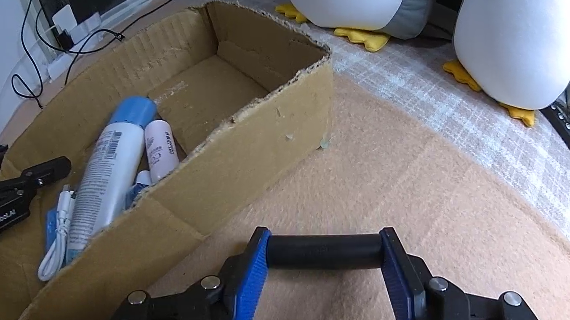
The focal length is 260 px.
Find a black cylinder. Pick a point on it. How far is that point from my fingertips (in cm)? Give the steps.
Where the fingertips would meet: pixel (325, 238), depth ≈ 12.9 cm
Black cylinder: pixel (286, 251), depth ≈ 10.9 cm
Ahead = object depth - fingertip depth = 10.9 - 12.9 = -2.0 cm
Right of the fingertips ≈ -1.7 cm
Down from the fingertips ≈ 0.1 cm
Straight-line distance = √(ahead² + right² + down²) = √((-2.0)² + (-1.7)² + 0.1²) = 2.6 cm
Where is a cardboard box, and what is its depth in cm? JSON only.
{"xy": [241, 87], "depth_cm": 19.1}
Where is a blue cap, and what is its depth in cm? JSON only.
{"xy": [136, 110], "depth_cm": 14.9}
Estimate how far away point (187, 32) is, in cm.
19.1
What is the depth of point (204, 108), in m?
0.179
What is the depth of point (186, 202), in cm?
9.5
